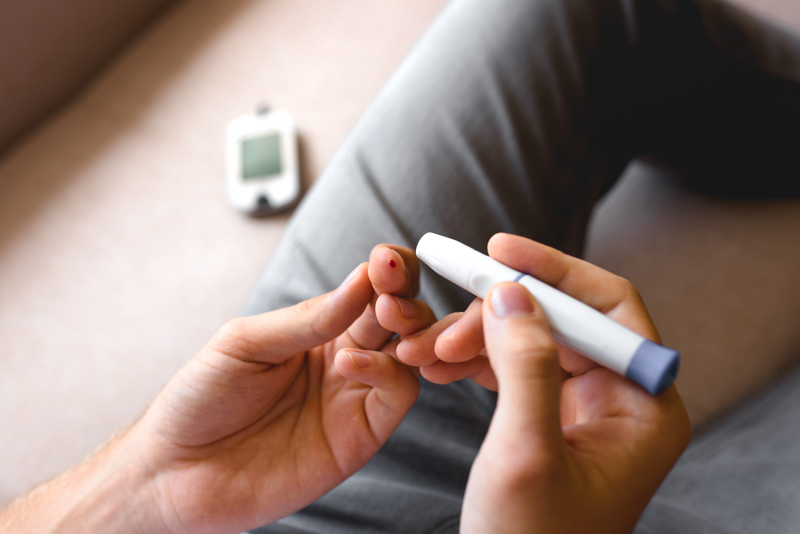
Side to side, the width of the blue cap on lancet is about 1.8 centimetres.
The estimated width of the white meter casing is 5.3 centimetres.
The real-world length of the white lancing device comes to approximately 10.3 centimetres.
